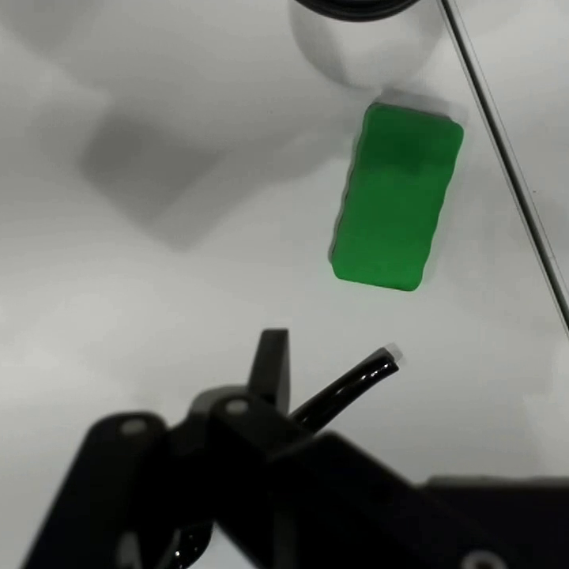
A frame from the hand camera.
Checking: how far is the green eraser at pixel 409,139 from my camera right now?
Roughly 31.9 centimeters from the viewpoint.
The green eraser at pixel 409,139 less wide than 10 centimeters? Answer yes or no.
Yes.
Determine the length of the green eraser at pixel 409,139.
10.1 centimeters or so.
